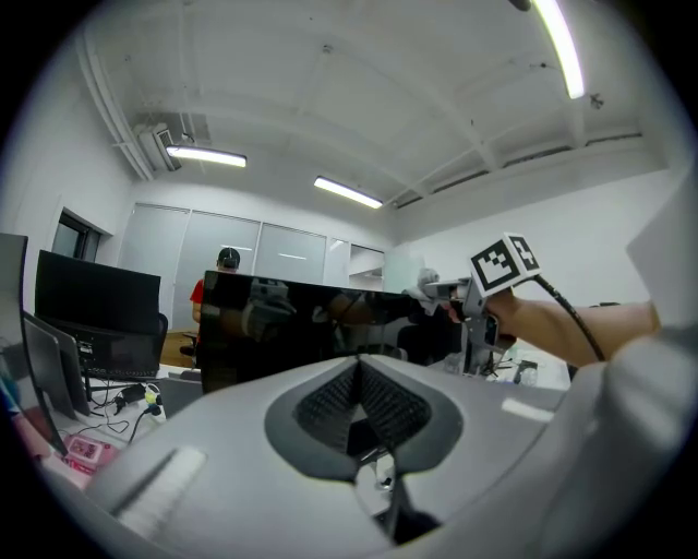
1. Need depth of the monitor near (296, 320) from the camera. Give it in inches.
Roughly 7.9 in.
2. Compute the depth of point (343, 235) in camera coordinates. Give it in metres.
Looks like 3.154 m.
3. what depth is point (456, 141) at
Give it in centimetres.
Somewhere near 183.4 cm.
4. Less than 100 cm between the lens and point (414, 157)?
no
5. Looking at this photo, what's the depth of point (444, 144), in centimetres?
Close to 196.7 cm.
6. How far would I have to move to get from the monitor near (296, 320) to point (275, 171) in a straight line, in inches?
It comes to 130.7 in.
